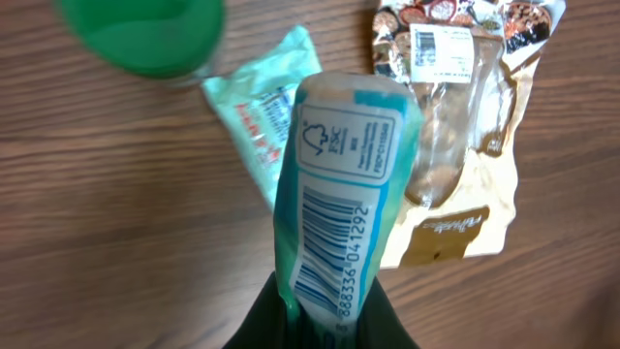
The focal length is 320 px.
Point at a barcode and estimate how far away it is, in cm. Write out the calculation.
Location: (424, 37)
Endpoints: (425, 65), (426, 32)
Size in pixels = √((426 - 425)² + (65 - 32)²) = 33 px
Actual size ≈ 2.2 cm
Depth = focal length × actual size / size in pixels = 320 × 2.2 / 33 = 21.3 cm
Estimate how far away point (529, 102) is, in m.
0.28
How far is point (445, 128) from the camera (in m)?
0.24
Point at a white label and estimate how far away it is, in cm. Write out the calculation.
Location: (442, 44)
Endpoints: (442, 26), (442, 81)
Size in pixels = 81 - 26 = 55 px
Actual size ≈ 3.7 cm
Depth = focal length × actual size / size in pixels = 320 × 3.7 / 55 = 21.5 cm
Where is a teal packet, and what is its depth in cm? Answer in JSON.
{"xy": [356, 124], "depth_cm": 5.4}
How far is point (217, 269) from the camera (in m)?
0.25
